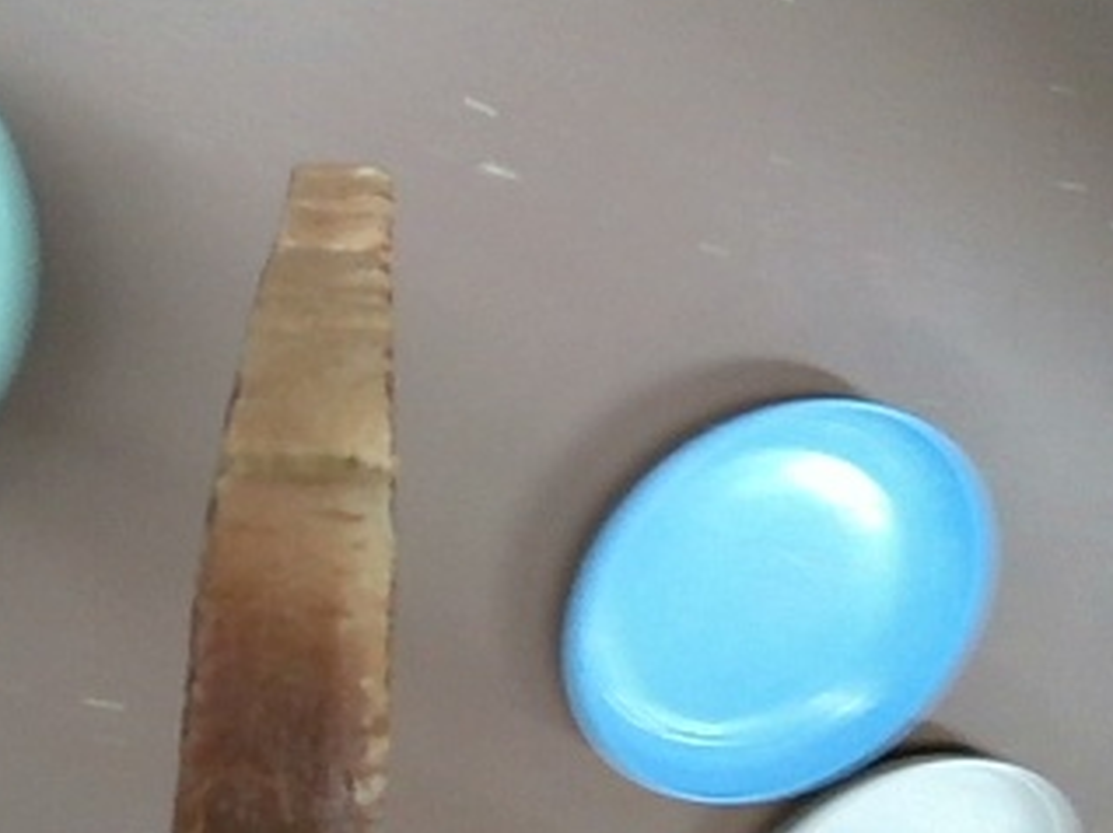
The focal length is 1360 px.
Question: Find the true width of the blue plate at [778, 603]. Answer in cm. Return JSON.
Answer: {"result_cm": 20.0}

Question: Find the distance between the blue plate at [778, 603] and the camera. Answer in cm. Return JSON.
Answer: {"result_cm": 60.8}

